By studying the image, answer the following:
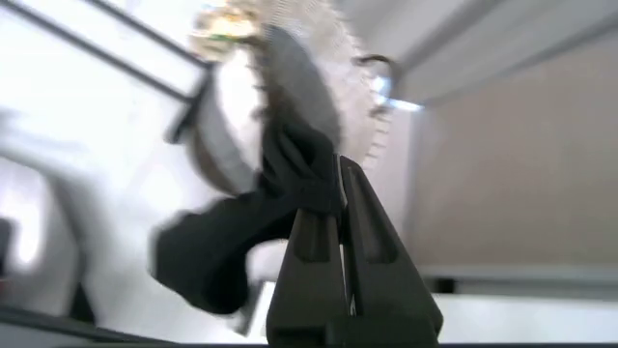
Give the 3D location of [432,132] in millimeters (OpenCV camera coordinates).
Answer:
(570, -185, 1402)

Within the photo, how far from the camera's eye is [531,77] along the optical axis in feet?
3.70

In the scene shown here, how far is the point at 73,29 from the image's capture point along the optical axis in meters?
0.84

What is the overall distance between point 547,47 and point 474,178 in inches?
20.57

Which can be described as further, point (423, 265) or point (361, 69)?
point (423, 265)

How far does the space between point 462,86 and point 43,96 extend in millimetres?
1441

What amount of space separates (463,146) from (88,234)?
4.209 feet

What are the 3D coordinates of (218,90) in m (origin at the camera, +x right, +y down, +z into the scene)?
(-0.179, -0.171, 0.639)

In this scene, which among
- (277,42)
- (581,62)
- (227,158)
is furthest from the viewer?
(581,62)

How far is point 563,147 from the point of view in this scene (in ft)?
3.09

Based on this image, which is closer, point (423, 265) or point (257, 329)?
point (257, 329)

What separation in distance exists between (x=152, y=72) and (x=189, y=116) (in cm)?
17.3

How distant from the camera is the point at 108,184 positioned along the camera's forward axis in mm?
792

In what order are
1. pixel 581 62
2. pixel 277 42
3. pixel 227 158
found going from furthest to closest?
1. pixel 581 62
2. pixel 277 42
3. pixel 227 158

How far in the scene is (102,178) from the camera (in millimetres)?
789

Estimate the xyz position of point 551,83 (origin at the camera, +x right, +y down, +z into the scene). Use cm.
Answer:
(85.1, -31.2, 105.9)

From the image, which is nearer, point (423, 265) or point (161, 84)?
point (161, 84)

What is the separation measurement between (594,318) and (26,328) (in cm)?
109.8

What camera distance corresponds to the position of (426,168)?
1.34 metres

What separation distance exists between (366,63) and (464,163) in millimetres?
708

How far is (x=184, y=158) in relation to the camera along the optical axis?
906 millimetres

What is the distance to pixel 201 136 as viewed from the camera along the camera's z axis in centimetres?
78.5

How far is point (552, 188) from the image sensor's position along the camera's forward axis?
91.4 centimetres
